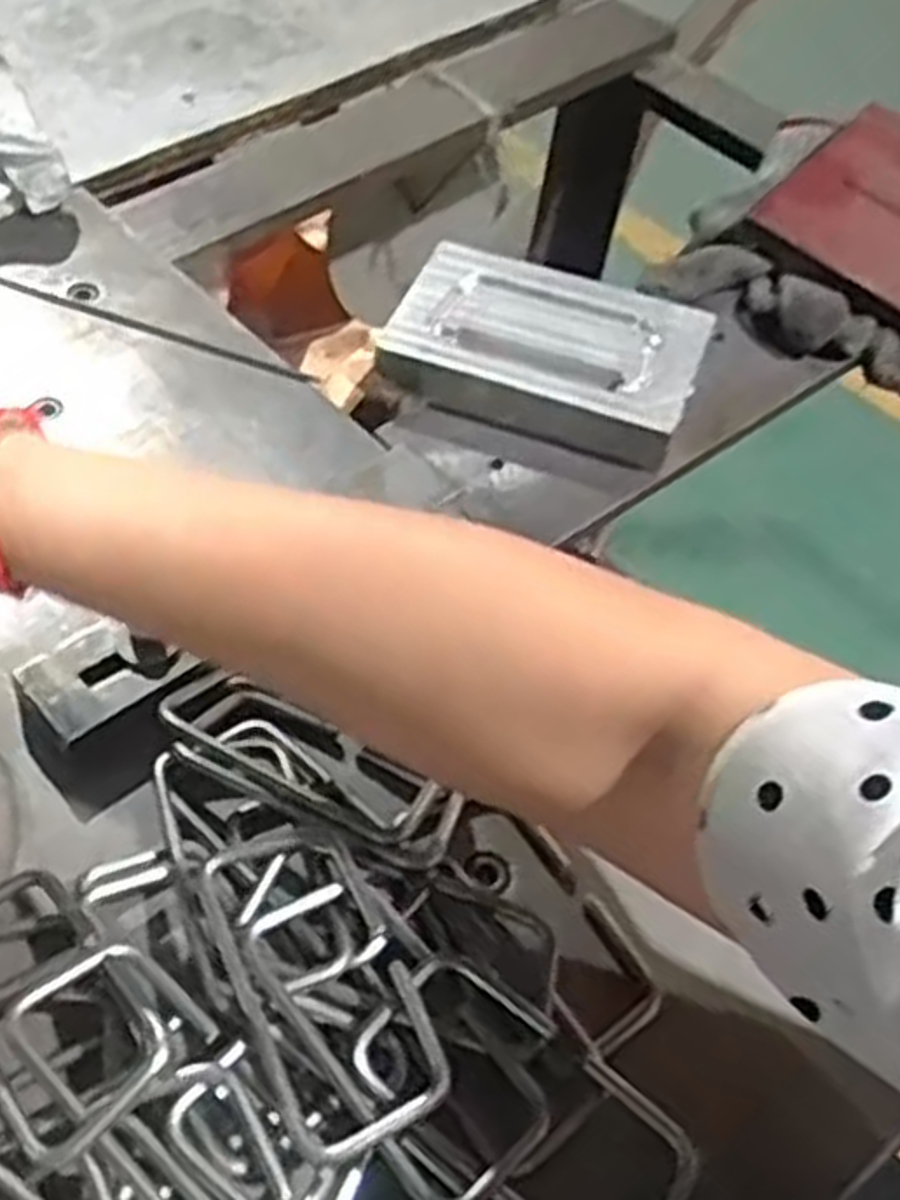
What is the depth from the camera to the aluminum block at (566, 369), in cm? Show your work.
Edge pixels: (398, 305), (690, 397)
True size across the view ≈ 14.7 cm
Apparent size = sqrt((690 - 398)^2 + (397 - 305)^2) = 306 px
Focal length ≈ 1250 px
Depth = focal length * true size / apparent size = 1250 * 14.7 / 306 = 60.0 cm
